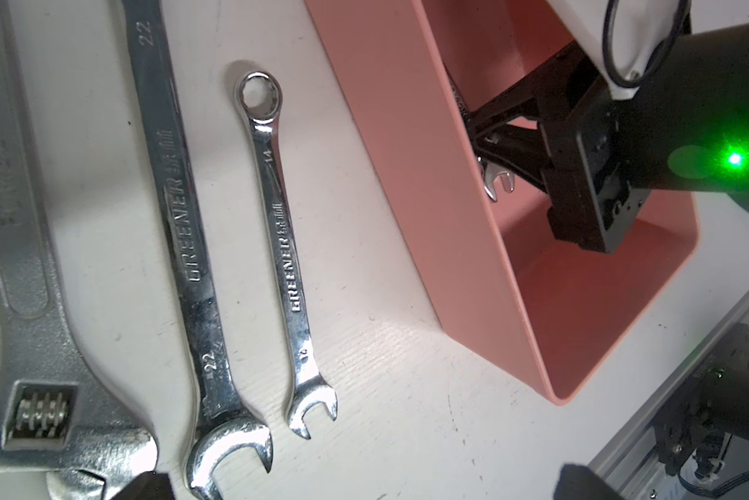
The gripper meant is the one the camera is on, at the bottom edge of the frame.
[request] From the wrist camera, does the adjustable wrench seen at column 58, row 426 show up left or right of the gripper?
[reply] left
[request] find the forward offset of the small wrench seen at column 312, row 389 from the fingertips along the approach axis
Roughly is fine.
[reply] about 10 centimeters
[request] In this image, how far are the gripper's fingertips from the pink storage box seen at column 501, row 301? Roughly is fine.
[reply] about 12 centimeters
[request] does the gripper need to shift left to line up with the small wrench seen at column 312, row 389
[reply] yes
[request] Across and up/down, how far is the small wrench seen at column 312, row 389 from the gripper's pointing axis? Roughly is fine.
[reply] left: 3 centimeters; down: 7 centimeters
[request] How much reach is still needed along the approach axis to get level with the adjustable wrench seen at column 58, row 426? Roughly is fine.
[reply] about 5 centimeters
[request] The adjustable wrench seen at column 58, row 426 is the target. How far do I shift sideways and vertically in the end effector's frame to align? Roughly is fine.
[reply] left: 12 centimeters; down: 4 centimeters
